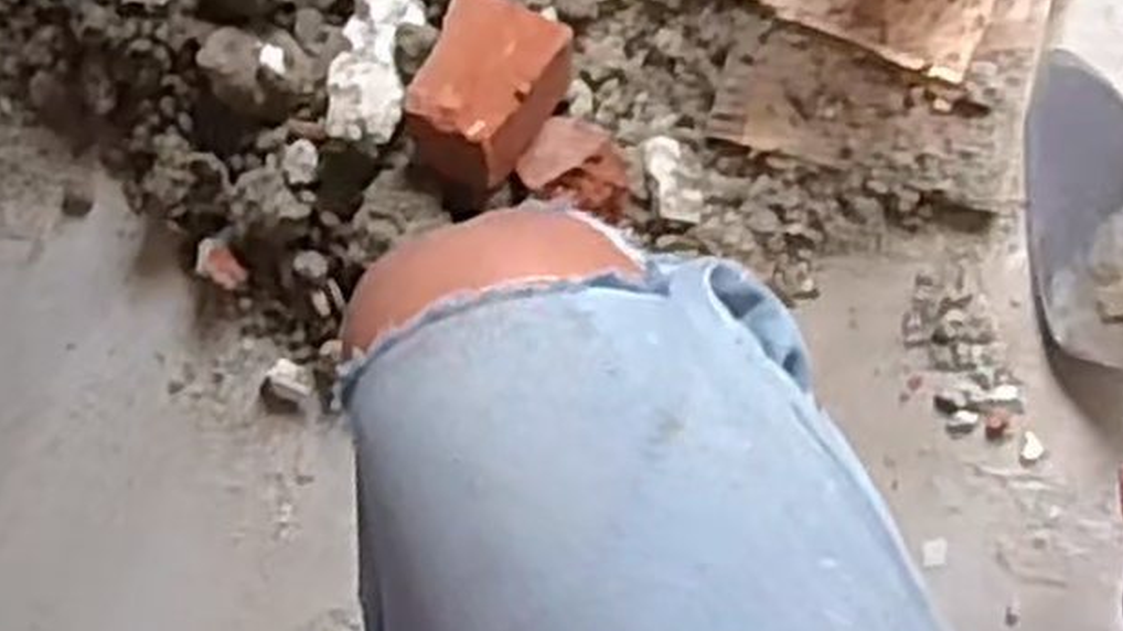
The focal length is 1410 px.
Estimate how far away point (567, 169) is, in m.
0.65
